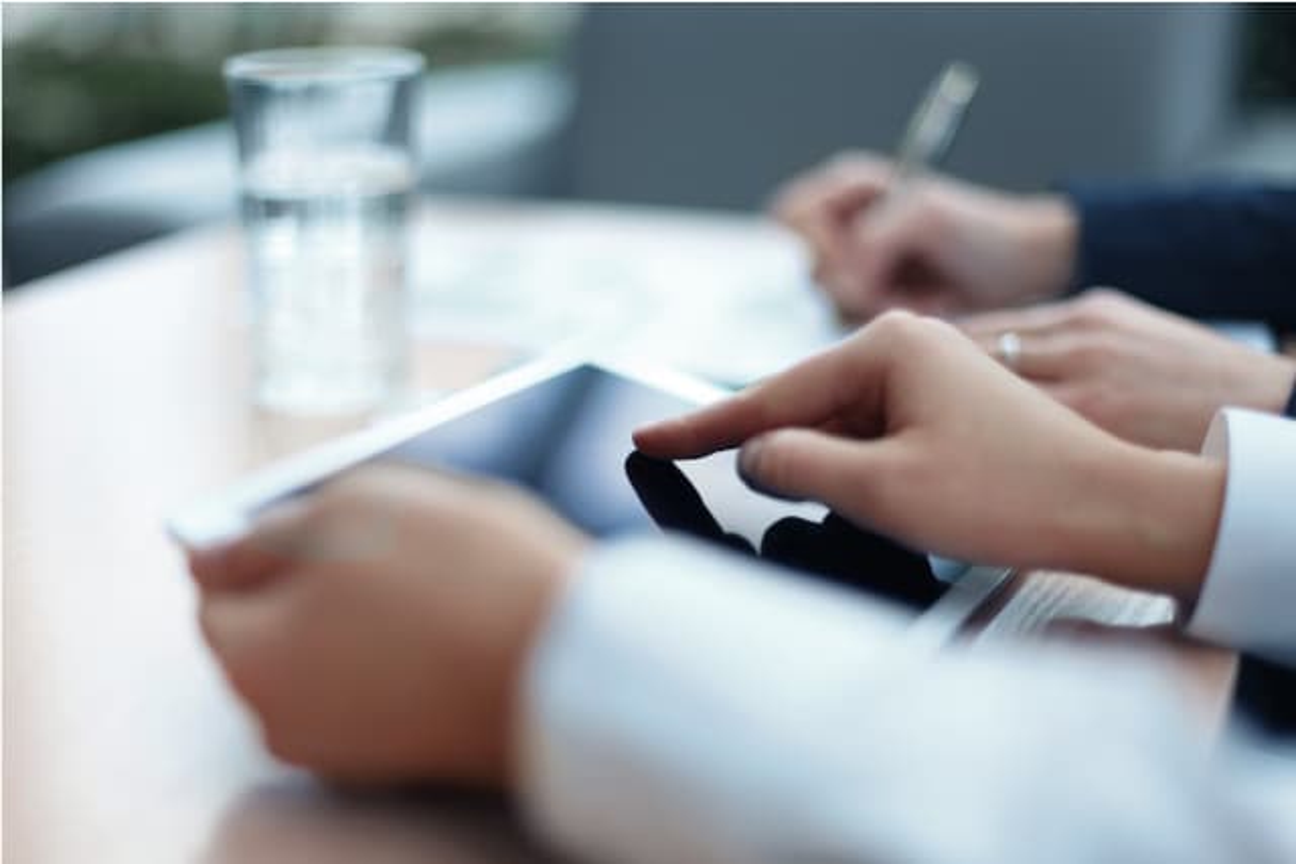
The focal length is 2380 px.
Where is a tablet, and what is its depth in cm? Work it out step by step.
Location: (596, 476)
Endpoints: (189, 506), (924, 555)
Apparent size = sqrt((924 - 189)^2 + (555 - 506)^2) = 737 px
Physical size ≈ 19.3 cm
Depth = focal length * physical size / apparent size = 2380 * 19.3 / 737 = 62.3 cm
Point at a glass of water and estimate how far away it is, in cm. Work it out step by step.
Location: (327, 219)
Endpoints: (322, 49), (331, 413)
Apparent size = sqrt((331 - 322)^2 + (413 - 49)^2) = 364 px
Physical size ≈ 13.4 cm
Depth = focal length * physical size / apparent size = 2380 * 13.4 / 364 = 87.6 cm
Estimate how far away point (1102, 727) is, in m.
0.47
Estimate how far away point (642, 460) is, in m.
0.65
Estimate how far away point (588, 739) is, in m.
0.48
